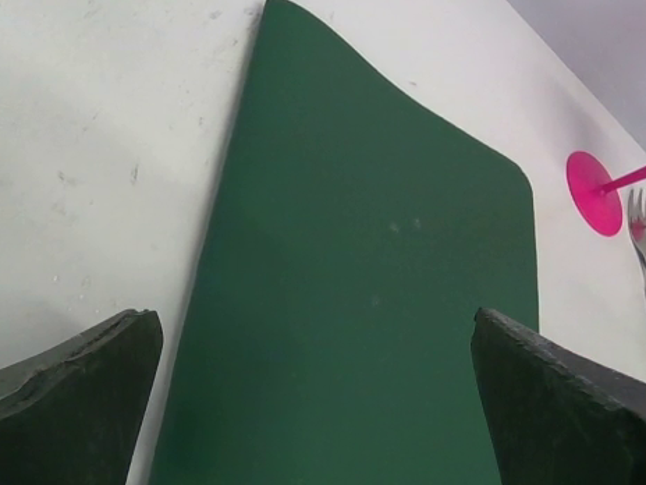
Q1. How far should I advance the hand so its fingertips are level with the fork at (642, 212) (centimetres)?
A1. 25

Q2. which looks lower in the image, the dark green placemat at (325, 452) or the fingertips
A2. the dark green placemat at (325, 452)

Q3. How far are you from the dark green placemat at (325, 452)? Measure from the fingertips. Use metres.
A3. 0.10

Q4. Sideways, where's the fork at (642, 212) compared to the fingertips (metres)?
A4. right by 0.28

